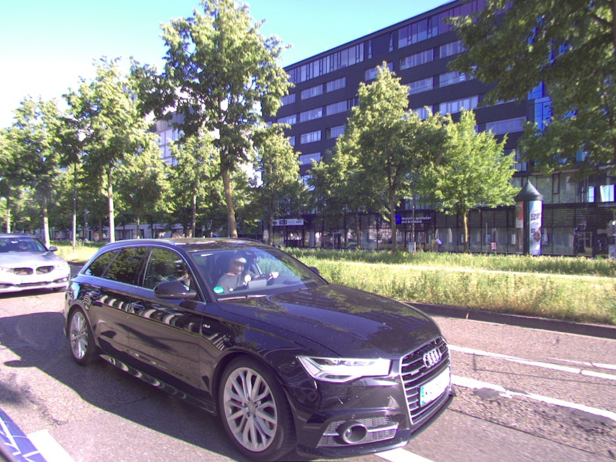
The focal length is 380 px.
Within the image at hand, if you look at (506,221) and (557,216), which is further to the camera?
(506,221)

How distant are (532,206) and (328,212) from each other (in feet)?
57.0

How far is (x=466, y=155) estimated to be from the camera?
27.4 metres

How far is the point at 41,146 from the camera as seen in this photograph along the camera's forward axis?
23967mm

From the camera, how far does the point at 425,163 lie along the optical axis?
20.6 metres

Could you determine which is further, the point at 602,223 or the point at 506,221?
the point at 506,221

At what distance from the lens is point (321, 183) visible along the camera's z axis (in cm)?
3795

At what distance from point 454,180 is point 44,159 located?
92.8ft

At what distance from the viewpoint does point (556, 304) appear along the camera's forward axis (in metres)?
6.42

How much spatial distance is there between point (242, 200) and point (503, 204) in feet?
94.8

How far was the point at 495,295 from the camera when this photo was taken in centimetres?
694

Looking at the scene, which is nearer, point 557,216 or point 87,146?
point 87,146

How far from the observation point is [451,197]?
28492 mm

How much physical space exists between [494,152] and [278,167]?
54.5ft

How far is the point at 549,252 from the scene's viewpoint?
1507 inches

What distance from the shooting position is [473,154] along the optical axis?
28.5 metres

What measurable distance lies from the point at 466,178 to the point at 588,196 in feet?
59.4

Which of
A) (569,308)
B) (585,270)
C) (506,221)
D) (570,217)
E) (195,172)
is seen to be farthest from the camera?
(506,221)

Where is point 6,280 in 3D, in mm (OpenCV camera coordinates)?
(-6768, 1067, 8564)

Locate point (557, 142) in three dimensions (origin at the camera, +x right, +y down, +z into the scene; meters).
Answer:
(9.63, -3.31, 14.91)

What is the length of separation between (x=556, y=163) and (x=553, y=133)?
1611 millimetres

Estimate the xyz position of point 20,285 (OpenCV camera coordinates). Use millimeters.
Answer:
(-6688, 1218, 8867)

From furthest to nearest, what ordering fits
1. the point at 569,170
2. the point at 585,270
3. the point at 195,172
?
the point at 195,172 → the point at 569,170 → the point at 585,270
